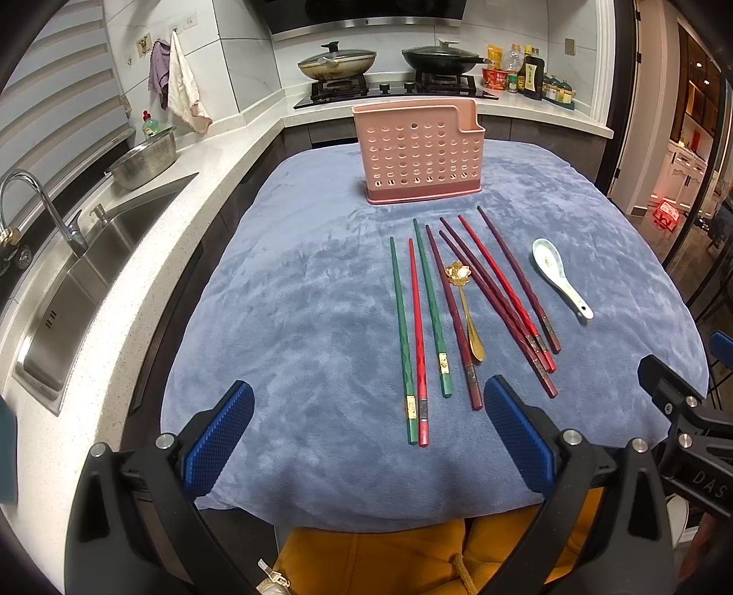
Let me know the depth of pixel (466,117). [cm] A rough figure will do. 35 cm from the camera.
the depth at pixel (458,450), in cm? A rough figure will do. Roughly 18 cm.
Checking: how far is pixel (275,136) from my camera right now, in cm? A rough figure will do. Close to 72 cm.
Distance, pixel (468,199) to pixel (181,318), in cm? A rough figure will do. I'd say 45 cm.
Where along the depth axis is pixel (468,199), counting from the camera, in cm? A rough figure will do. About 38 cm.
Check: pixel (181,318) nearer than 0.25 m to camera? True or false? False
